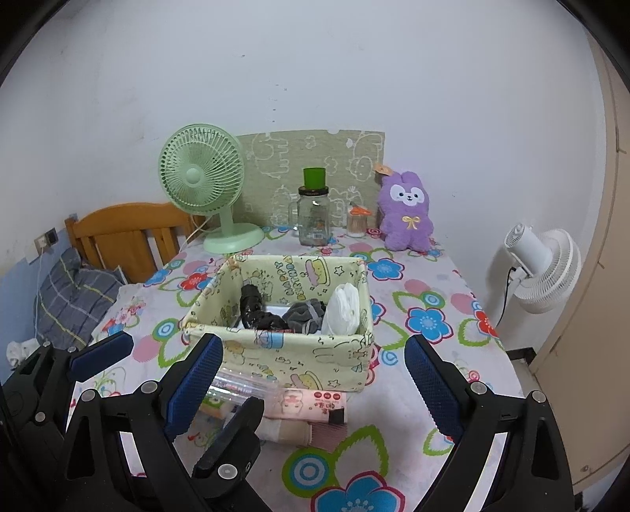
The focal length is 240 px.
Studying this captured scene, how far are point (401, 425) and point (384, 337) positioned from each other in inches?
5.43

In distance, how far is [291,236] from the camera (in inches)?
25.85

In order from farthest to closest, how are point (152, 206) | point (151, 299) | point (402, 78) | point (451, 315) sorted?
point (152, 206) → point (402, 78) → point (151, 299) → point (451, 315)

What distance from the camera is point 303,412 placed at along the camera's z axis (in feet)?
0.751

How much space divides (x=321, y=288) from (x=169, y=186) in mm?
422

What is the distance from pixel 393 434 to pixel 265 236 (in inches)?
22.56

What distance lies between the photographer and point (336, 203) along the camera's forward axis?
68.1 cm

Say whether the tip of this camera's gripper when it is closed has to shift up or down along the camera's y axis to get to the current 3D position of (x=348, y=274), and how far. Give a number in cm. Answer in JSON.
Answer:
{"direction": "up", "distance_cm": 3.0}

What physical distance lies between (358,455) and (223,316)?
0.779 ft

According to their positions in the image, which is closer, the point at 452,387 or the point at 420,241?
the point at 452,387

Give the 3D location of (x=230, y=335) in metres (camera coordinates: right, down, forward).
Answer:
(-0.078, 0.062, 0.215)

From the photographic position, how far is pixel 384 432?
0.208m

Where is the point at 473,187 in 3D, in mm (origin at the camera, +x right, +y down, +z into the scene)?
(489, -250, 590)

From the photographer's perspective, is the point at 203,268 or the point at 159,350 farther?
the point at 203,268

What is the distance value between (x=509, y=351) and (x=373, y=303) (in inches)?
45.97

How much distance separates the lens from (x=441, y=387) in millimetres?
72

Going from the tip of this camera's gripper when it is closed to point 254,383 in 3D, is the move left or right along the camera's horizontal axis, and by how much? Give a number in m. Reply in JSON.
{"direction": "left", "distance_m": 0.061}

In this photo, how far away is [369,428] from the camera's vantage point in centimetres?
21.5

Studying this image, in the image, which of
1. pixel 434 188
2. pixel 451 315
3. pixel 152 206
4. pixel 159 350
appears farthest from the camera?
pixel 152 206

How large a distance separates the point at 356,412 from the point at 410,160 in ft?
2.047

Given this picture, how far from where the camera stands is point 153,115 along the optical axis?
55.7 centimetres

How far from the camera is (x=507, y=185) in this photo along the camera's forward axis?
56.0 centimetres

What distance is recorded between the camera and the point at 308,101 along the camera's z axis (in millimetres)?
536

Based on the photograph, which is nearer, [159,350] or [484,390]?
[484,390]

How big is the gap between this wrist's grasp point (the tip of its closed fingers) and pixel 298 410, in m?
0.154

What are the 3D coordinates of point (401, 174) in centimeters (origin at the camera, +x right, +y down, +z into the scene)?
(24.1, -26.0, 59.7)

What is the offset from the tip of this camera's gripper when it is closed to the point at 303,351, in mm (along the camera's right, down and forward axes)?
(-10, 39, 89)
